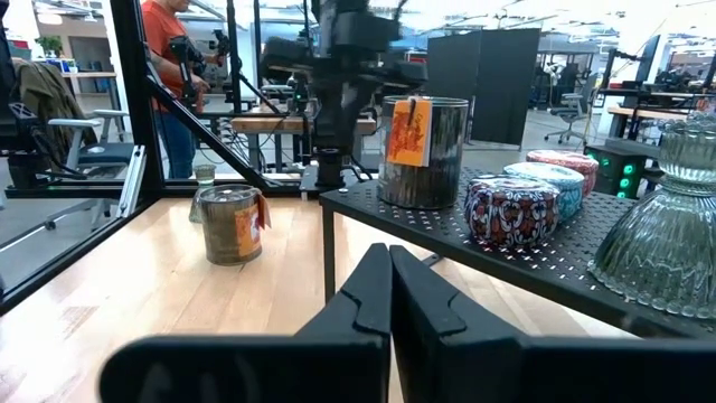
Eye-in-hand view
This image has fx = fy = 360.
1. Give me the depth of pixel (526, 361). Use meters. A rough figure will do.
0.04 m.
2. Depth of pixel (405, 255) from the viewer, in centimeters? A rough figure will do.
10 cm.
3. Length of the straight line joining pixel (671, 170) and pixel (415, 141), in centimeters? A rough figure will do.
17 cm.
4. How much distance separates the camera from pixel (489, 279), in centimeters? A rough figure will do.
47 cm.
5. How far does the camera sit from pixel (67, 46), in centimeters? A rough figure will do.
353 cm.
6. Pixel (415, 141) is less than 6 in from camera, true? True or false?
False.
